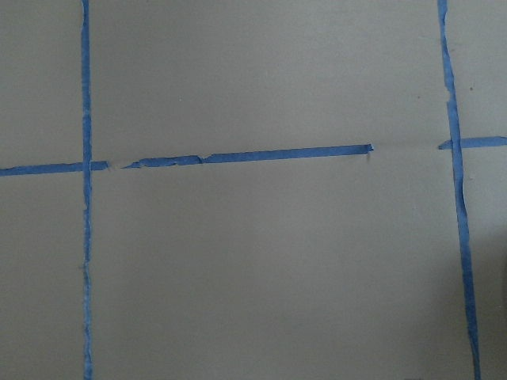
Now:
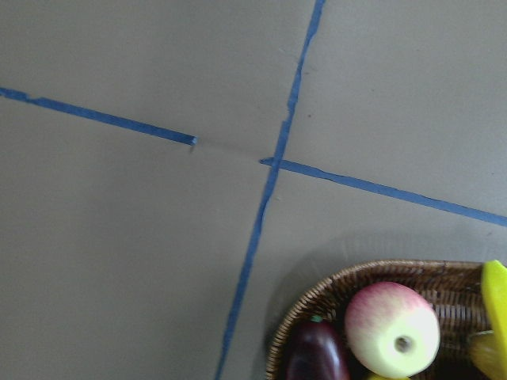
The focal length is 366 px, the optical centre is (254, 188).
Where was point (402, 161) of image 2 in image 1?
out of view
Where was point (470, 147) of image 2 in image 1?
out of view
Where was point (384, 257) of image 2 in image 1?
out of view
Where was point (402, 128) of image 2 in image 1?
out of view
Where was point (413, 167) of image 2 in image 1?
out of view
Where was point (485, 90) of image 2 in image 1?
out of view
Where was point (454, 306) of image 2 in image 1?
out of view
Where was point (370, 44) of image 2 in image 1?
out of view
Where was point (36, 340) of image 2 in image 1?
out of view
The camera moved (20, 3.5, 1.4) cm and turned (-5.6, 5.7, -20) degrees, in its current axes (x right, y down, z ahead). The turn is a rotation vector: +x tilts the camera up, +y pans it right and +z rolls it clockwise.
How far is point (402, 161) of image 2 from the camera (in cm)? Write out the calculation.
In image 1: out of view, so can't triangulate
Estimated depth ≈ 39.0 cm
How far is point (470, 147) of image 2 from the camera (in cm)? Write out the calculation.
In image 1: out of view, so can't triangulate
Estimated depth ≈ 39.3 cm
